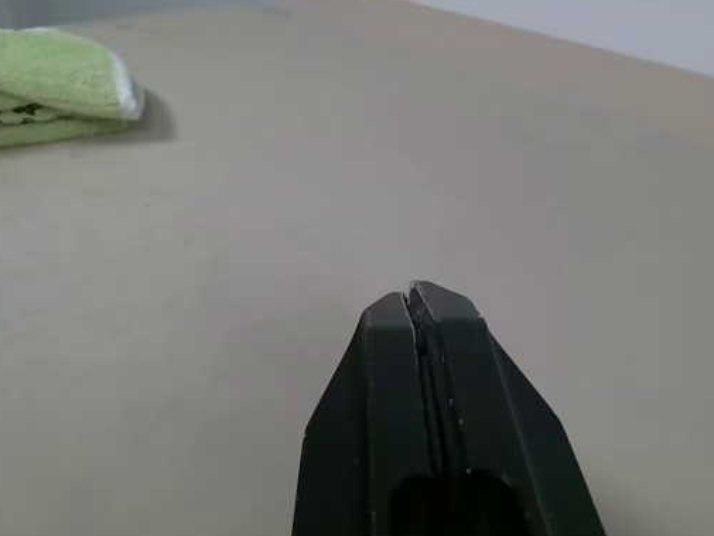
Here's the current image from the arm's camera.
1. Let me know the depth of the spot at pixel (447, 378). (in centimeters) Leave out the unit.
6.8
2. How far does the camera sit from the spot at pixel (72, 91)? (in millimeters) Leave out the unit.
335
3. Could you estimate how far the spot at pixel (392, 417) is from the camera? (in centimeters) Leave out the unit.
6.4
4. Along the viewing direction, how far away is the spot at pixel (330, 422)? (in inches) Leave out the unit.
2.6
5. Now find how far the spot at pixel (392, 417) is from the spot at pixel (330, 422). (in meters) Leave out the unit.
0.008
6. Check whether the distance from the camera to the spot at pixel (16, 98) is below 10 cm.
no
